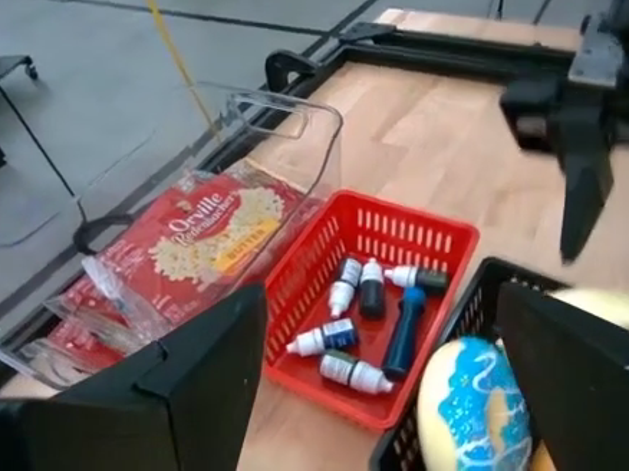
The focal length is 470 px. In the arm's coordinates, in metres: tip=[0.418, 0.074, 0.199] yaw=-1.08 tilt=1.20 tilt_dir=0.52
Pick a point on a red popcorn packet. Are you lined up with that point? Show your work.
Red popcorn packet: pixel (194, 236)
Where the gripper would land if it went straight down: below the picture
Gap right in the picture ≈ -0.128 m
Gap up in the picture ≈ 0.181 m
Picture right, in the arm's axes = (cos(yaw), sin(yaw)) = (cos(-1.08), sin(-1.08)) = (0.471, -0.882)
Picture up, in the arm's axes = (-sin(yaw), cos(yaw)) = (0.882, 0.471)
Move = gap right × picture right + gap up × picture up = -0.128 × (0.471, -0.882) + 0.181 × (0.882, 0.471) = (0.099, 0.198) m
Goal = tip + move = (0.418, 0.074) + (0.099, 0.198) = (0.517, 0.272) m
Length of the move = √(0.099² + 0.198²) = 0.221 m
Lined up (within 0.02 m)? 0.221 ≥ 0.02, so no
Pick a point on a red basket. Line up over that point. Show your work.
Red basket: pixel (381, 276)
Where the gripper would land if it went straight down: below the picture
Gap right in the picture ≈ 0.009 m
Gap up in the picture ≈ 0.163 m
Picture right, in the arm's axes = (cos(yaw), sin(yaw)) = (cos(-1.08), sin(-1.08)) = (0.471, -0.882)
Picture up, in the arm's axes = (-sin(yaw), cos(yaw)) = (0.882, 0.471)
Move = gap right × picture right + gap up × picture up = 0.009 × (0.471, -0.882) + 0.163 × (0.882, 0.471) = (0.148, 0.069) m
Goal = tip + move = (0.418, 0.074) + (0.148, 0.069) = (0.566, 0.143) m
Length of the move = √(0.148² + 0.069²) = 0.163 m
Lined up already (within 0.02 m)? 0.163 ≥ 0.02, so no
